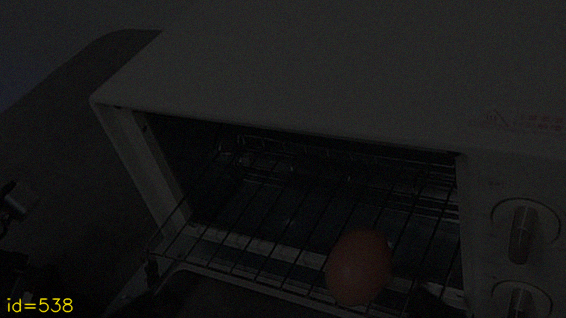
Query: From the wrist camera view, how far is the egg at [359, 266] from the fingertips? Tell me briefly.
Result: About 27.7 cm from the egg at [359, 266].
